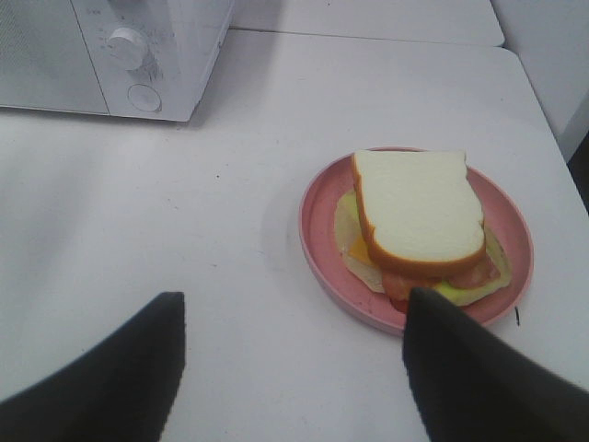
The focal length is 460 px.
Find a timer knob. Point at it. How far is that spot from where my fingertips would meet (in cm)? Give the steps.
Where the fingertips would meet: at (295, 323), depth ≈ 12.0 cm
Timer knob: at (127, 46), depth ≈ 43.7 cm
Ahead = object depth - fingertip depth = 43.7 - 12.0 = 31.7 cm
Right of the fingertips ≈ -15.8 cm
Down from the fingertips ≈ -17.9 cm
Straight-line distance = √(ahead² + right² + down²) = √(31.7² + (-15.8)² + (-17.9)²) = 39.7 cm
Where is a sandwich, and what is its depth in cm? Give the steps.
Location: (409, 227)
Edge pixels: (341, 257), (479, 201)
Span in pixels = √((479 - 341)² + (257 - 201)²) = 149 px
True span ≈ 13.0 cm
Distance = focal length · true span / span in pixels = 460 · 13.0 / 149 = 40.1 cm
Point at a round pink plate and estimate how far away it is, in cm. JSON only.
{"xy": [369, 306], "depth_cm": 39.1}
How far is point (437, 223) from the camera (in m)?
0.390
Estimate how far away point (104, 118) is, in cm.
54.9
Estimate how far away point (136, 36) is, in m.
0.440
